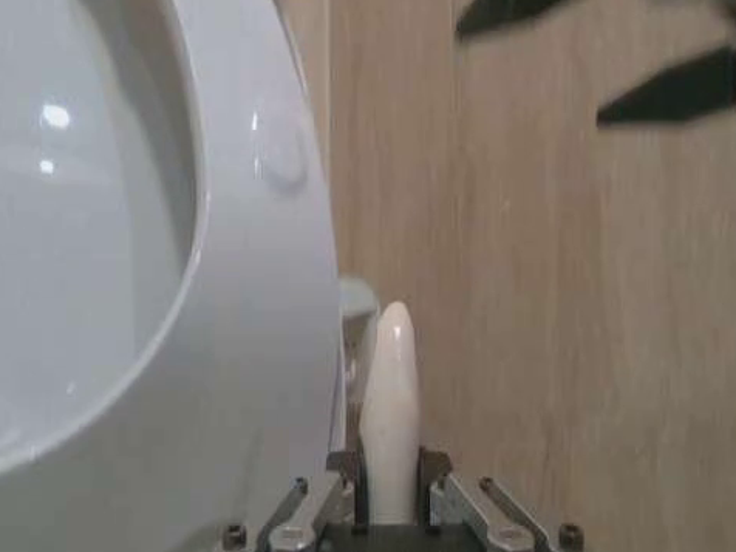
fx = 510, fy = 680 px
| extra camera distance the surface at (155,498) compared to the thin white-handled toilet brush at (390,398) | 4.7 cm. |
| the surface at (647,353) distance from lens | 41.1 cm. |
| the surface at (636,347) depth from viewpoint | 41.8 cm. |
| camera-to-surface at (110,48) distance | 28.9 cm. |
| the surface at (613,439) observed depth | 42.5 cm. |
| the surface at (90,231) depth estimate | 27.0 cm. |
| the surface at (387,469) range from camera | 16.8 cm. |
